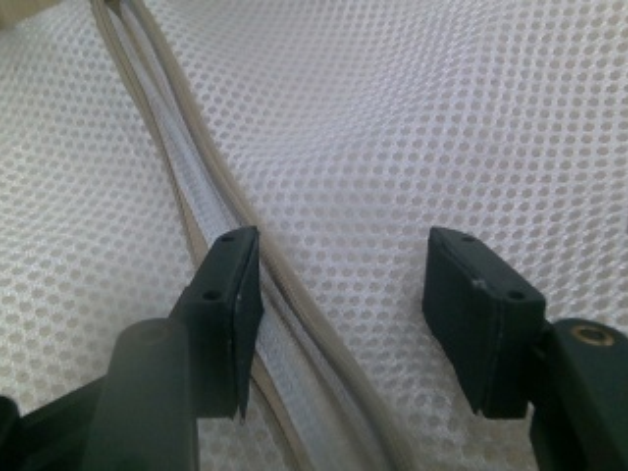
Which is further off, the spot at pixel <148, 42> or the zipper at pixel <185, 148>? the spot at pixel <148, 42>
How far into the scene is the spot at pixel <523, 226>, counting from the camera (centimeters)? 11.3 cm
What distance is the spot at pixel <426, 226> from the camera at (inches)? 4.5 in
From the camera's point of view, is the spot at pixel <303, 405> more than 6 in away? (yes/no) no
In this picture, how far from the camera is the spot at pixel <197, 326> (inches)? 2.8 in
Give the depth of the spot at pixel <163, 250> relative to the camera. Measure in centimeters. 11.5 cm
